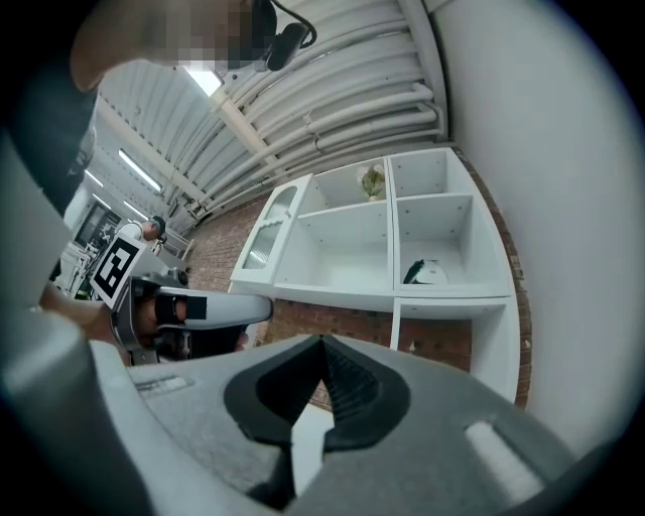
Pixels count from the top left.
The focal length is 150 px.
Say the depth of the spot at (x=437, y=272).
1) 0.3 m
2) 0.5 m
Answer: 1) 0.3 m
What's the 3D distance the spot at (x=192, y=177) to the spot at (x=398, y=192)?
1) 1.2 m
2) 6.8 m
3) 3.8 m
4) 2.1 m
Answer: 3) 3.8 m
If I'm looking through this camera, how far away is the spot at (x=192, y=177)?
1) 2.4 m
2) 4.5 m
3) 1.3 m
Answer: 1) 2.4 m
